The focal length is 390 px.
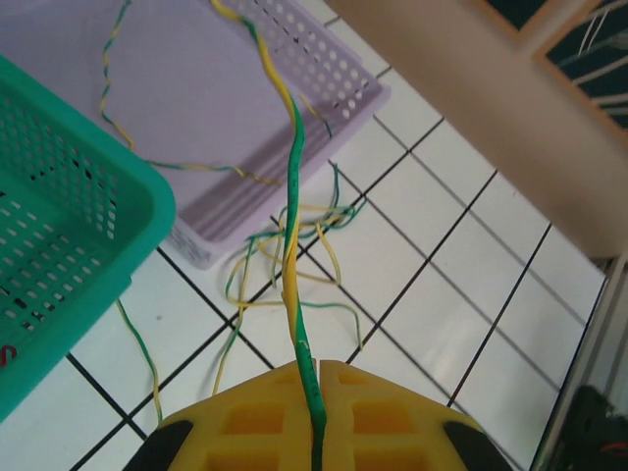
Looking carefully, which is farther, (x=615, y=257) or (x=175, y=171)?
(x=615, y=257)

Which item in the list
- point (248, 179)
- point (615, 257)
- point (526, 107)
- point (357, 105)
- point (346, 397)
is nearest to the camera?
point (346, 397)

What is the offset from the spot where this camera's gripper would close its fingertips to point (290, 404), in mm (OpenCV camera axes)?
(-5, -4, -23)

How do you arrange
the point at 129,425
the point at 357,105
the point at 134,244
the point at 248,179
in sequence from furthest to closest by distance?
the point at 357,105 > the point at 248,179 > the point at 129,425 > the point at 134,244

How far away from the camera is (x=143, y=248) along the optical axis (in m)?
0.226

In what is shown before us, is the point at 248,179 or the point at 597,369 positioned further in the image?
the point at 597,369

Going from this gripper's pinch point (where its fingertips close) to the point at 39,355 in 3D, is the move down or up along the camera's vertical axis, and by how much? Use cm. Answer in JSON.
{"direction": "down", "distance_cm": 2.4}

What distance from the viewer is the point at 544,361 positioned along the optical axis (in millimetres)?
423

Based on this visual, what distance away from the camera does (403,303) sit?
1.286ft

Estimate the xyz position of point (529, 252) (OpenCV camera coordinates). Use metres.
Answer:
(0.270, 0.019, 0.479)

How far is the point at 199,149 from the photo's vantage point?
1.244 feet

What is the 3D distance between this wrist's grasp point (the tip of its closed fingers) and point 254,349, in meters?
0.246

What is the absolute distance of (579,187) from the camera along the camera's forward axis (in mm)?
518

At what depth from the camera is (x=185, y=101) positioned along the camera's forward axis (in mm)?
394

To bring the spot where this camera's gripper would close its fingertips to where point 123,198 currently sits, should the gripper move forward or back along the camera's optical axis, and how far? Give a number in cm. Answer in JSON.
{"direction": "forward", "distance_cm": 16.6}

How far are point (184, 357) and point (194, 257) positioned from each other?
0.261 ft

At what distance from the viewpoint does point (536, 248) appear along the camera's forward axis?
1.596 ft

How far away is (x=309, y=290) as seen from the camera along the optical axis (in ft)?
1.193

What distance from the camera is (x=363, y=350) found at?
359 millimetres

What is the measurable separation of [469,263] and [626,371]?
0.762 feet

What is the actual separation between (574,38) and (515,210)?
0.202 m

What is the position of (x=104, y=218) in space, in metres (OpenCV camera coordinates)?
(-0.156, -0.015, 0.290)

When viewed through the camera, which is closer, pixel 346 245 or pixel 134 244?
pixel 134 244

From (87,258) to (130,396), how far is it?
0.370 ft

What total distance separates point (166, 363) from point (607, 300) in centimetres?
52.8

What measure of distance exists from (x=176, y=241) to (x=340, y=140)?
163mm

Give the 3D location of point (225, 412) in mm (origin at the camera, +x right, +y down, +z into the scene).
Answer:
(-15, 31, 68)
